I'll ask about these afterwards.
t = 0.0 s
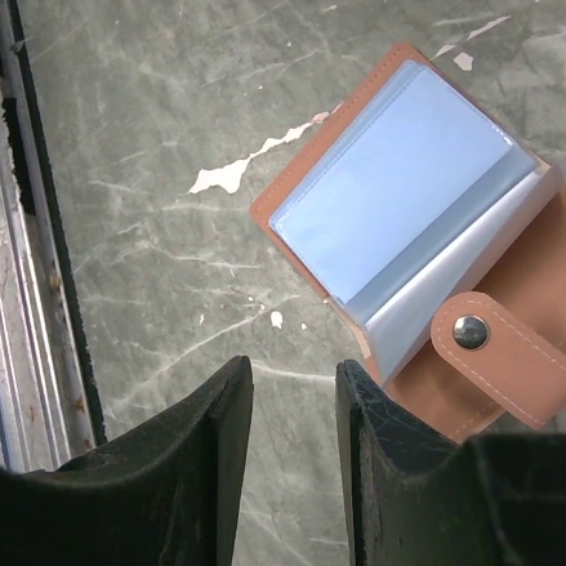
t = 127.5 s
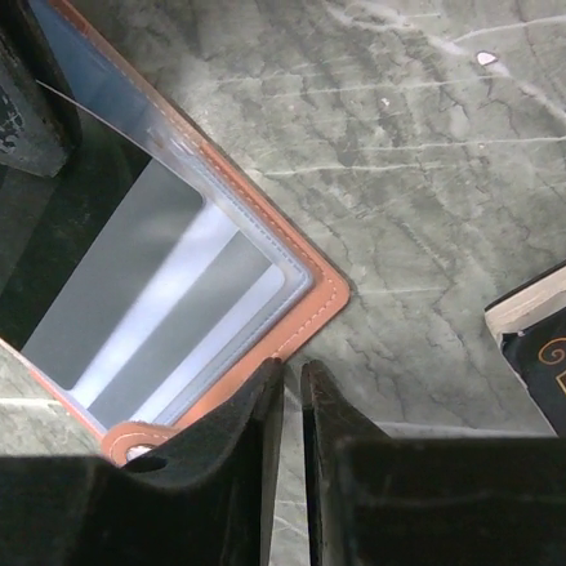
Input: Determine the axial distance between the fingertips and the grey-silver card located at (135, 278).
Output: The forward offset of the grey-silver card located at (135, 278) from the gripper's fingertips along the approach axis is 2.0 cm.
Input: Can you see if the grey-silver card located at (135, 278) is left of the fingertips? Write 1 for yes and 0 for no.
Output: 1
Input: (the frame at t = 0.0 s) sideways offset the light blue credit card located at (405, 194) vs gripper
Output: The sideways correction needed to align the end effector with the light blue credit card located at (405, 194) is 4.1 cm right.
